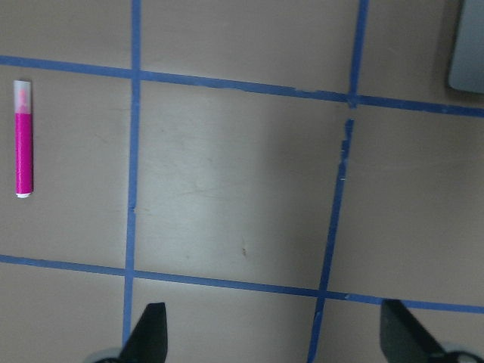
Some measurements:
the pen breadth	0.019 metres.
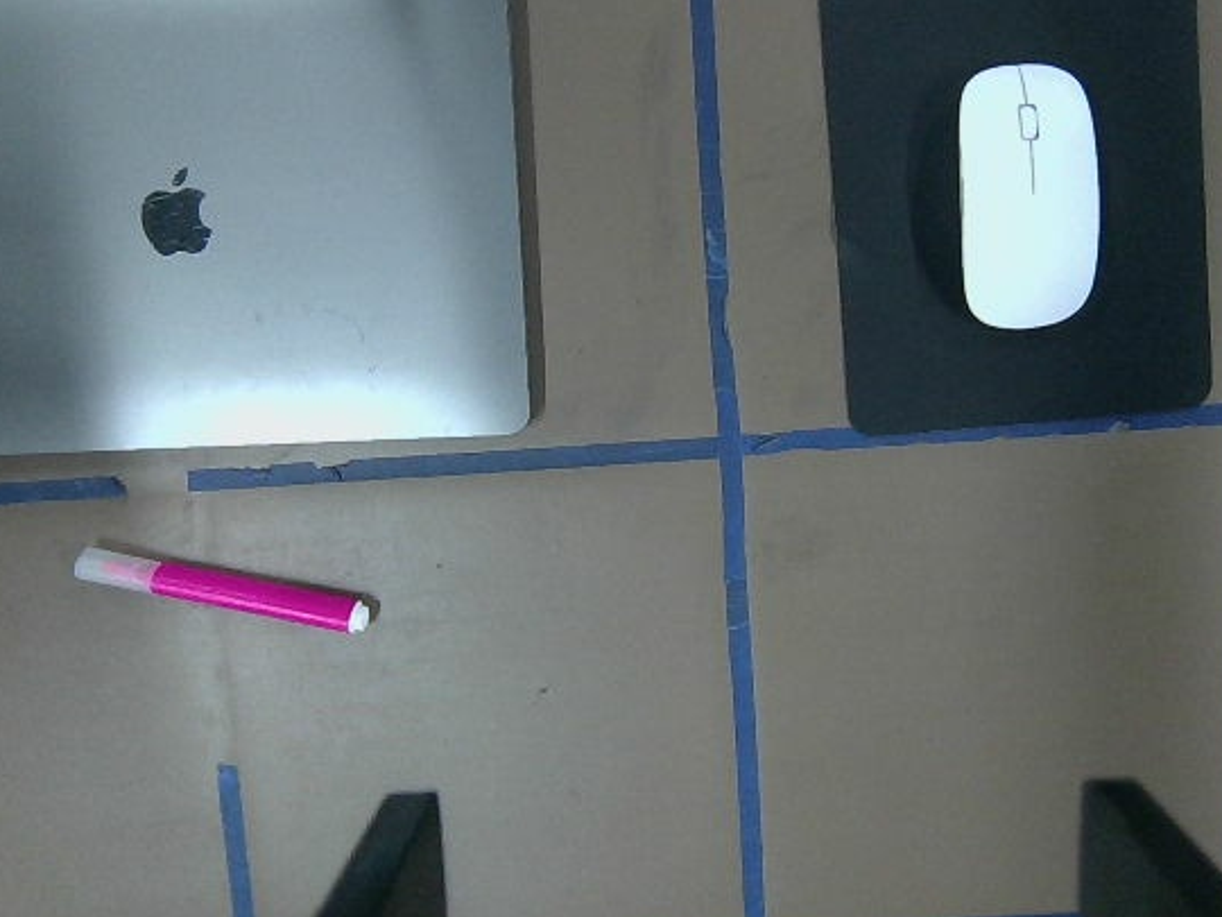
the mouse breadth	0.059 metres.
